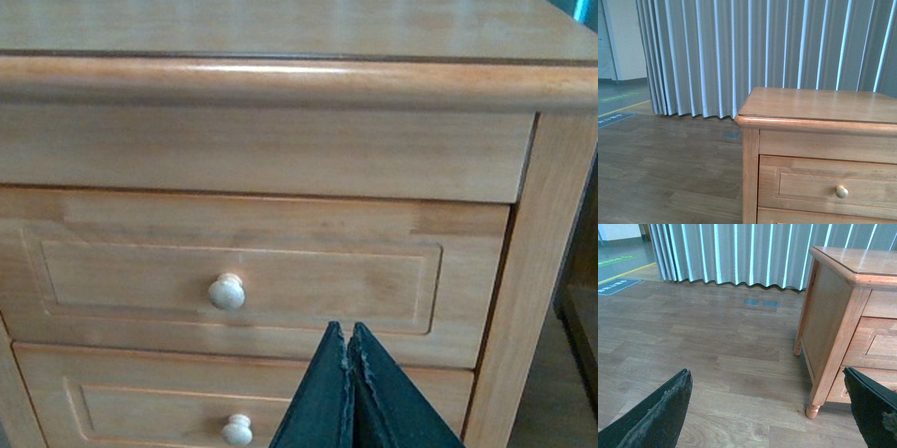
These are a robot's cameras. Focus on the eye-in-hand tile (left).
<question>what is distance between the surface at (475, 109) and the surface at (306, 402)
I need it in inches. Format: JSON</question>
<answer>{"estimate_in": 10.8}</answer>
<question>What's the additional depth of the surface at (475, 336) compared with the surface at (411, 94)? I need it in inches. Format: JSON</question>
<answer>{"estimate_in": 4.3}</answer>
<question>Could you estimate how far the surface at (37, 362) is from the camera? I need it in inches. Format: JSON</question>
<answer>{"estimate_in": 18.7}</answer>
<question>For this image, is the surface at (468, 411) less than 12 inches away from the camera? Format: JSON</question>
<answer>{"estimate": false}</answer>
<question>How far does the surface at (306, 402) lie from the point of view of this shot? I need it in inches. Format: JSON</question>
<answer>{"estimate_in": 3.0}</answer>
